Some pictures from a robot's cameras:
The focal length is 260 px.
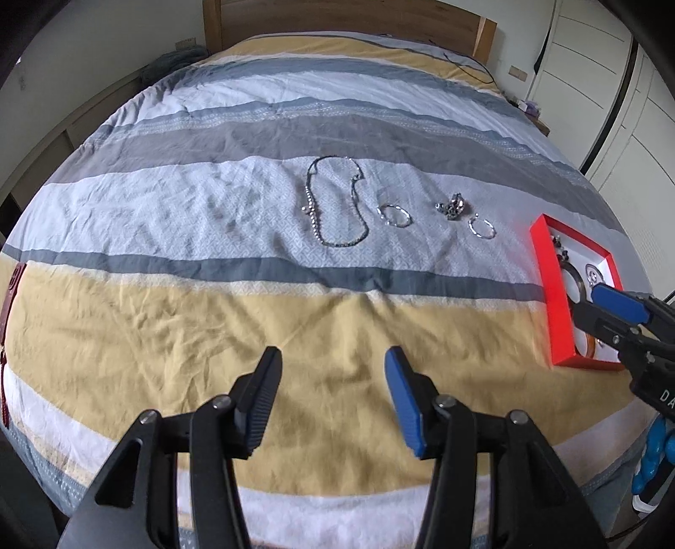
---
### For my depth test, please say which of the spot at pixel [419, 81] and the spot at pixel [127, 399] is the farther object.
The spot at pixel [419, 81].

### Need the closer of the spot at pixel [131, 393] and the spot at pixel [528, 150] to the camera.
The spot at pixel [131, 393].

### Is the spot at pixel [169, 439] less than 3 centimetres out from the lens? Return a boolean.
False

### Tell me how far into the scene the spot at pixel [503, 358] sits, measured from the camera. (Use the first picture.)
About 20.3 centimetres.

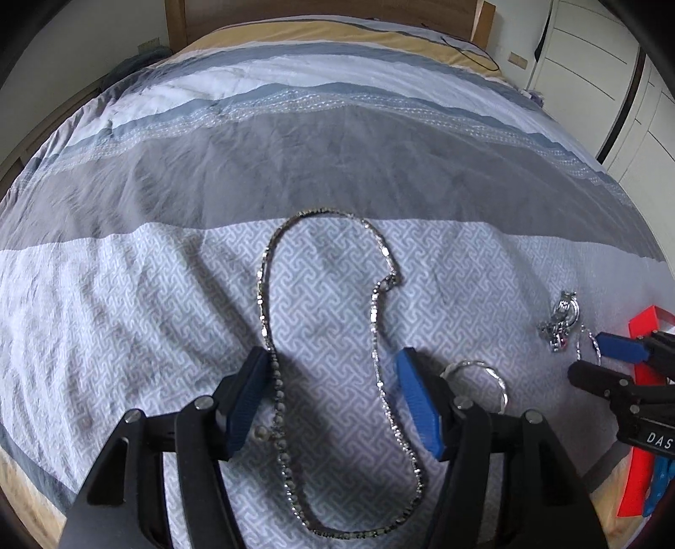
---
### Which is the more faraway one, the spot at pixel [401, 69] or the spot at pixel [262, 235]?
The spot at pixel [401, 69].

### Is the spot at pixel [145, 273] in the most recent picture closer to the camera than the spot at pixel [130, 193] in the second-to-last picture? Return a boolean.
True

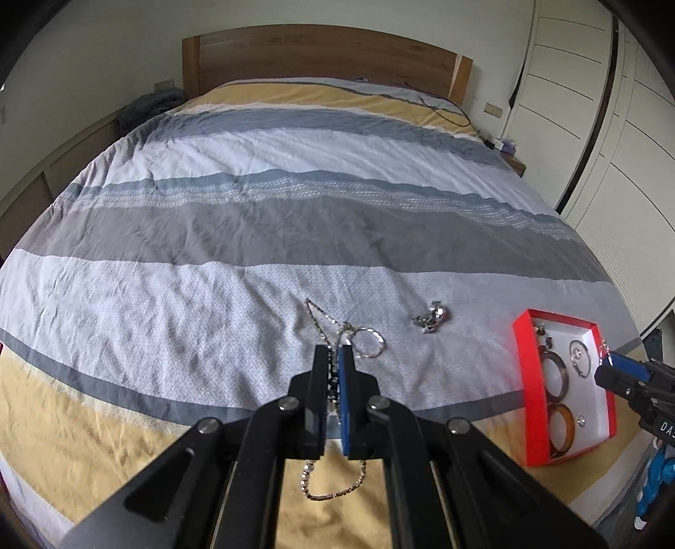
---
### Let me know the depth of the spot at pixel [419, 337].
About 28.1 centimetres.

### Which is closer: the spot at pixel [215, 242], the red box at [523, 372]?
The red box at [523, 372].

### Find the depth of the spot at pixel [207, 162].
About 51.1 centimetres.

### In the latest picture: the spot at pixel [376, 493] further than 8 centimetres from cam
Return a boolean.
True

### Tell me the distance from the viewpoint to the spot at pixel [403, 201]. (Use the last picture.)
About 46.3 centimetres.

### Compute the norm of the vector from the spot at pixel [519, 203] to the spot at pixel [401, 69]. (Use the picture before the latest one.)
About 46.2 centimetres.

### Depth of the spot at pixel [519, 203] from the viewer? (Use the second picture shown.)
About 17.2 centimetres.

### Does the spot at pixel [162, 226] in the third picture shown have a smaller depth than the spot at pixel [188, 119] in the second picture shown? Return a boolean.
False

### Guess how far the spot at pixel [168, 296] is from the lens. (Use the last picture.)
About 27.1 centimetres.

